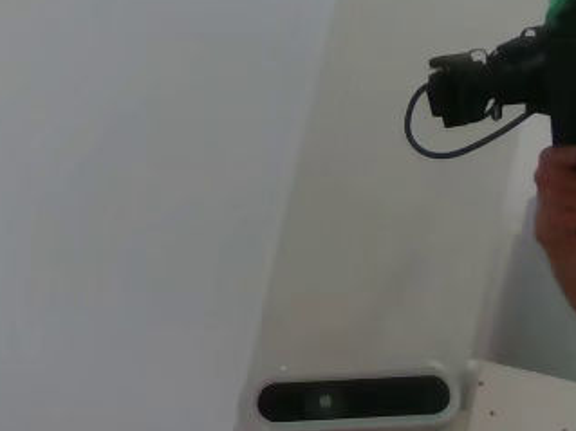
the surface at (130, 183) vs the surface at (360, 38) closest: surface at (130, 183)
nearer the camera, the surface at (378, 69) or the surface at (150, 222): surface at (150, 222)
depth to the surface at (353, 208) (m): 1.94
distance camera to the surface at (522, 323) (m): 2.15
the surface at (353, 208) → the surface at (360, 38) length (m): 0.32
